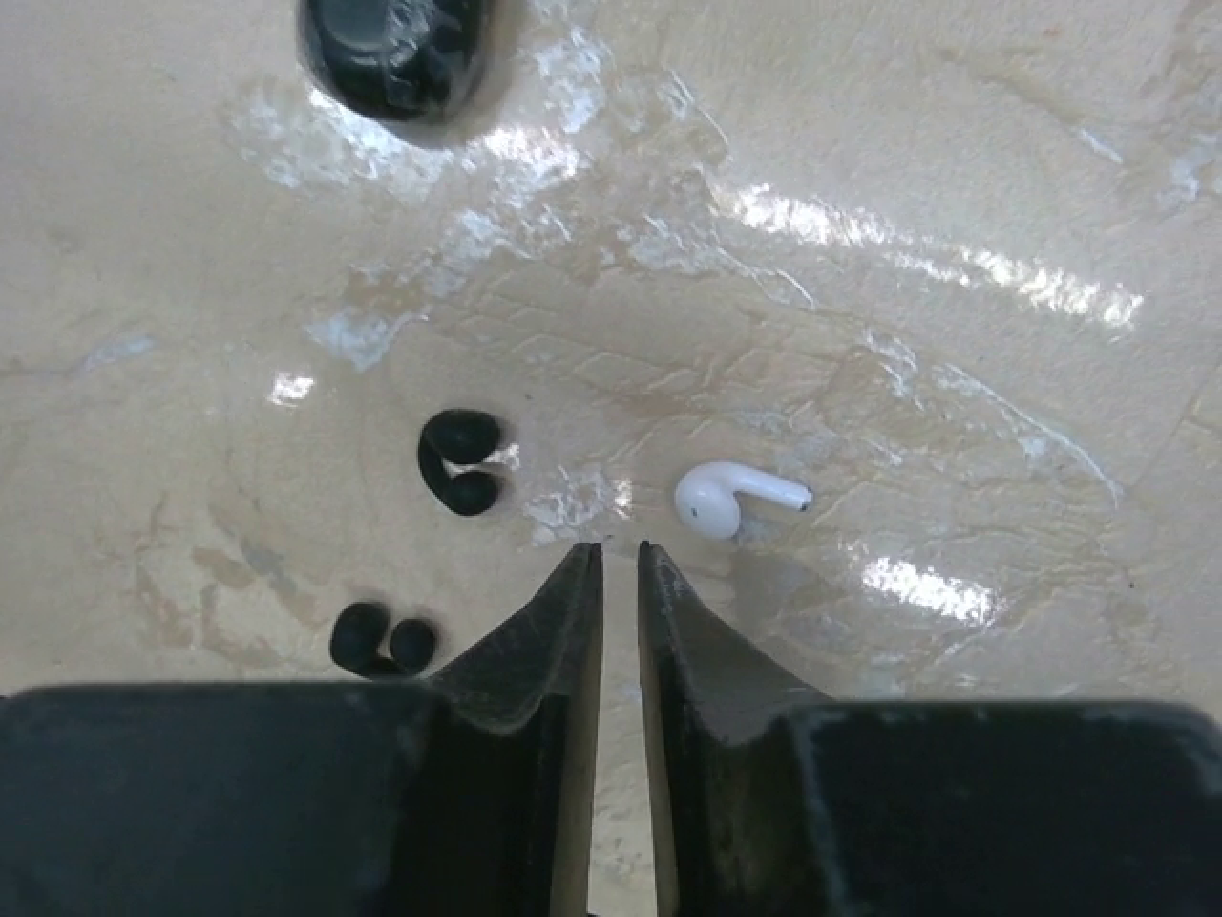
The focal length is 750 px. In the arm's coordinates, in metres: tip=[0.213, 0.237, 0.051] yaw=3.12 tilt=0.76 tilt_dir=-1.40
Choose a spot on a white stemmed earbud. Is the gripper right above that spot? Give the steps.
White stemmed earbud: at (736, 497)
Spot straight below the gripper: (648, 521)
Offset right in the picture ≈ 0.021 m
Offset up in the picture ≈ 0.006 m
Picture right, in the arm's axes = (cos(yaw), sin(yaw)) = (cos(3.12), sin(3.12)) = (-1.000, 0.022)
Picture up, in the arm's axes = (-sin(yaw), cos(yaw)) = (-0.022, -1.000)
Move = offset right × picture right + offset up × picture up = 0.021 × (-1.000, 0.022) + 0.006 × (-0.022, -1.000) = (-0.021, -0.006) m
Target = tip + move = (0.213, 0.237) + (-0.021, -0.006) = (0.192, 0.231) m
Distance to move = √((-0.021)² + (-0.006)²) = 0.022 m
Lined up (within 0.02 m)? 0.022 ≥ 0.02, so no
